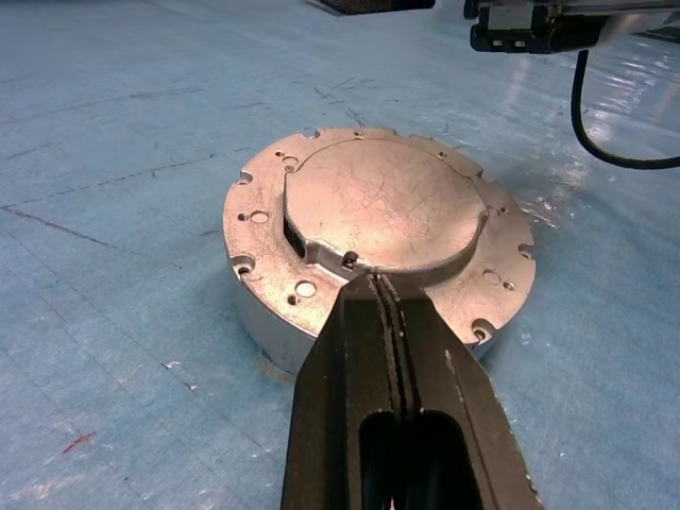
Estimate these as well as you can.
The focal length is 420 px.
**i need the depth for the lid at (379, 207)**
13.3 centimeters

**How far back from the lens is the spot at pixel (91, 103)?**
24.2 centimeters

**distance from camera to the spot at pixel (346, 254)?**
11.7 centimeters

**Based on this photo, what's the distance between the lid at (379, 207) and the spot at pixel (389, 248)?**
1.8 centimeters

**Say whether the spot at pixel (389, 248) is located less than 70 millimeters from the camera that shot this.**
nope

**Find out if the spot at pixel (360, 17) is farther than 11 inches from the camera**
yep

